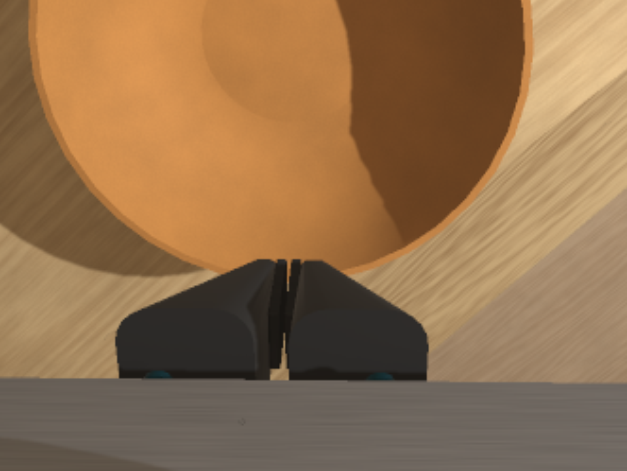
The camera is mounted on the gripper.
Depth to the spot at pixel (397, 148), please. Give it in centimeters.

29.9 cm

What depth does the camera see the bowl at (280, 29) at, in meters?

0.290 m

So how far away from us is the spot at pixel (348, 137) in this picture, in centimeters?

30.9 cm

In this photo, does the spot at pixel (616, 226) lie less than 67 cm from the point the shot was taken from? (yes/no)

No

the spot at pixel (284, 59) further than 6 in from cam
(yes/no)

Yes

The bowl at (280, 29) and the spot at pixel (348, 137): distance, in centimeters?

5.6 cm

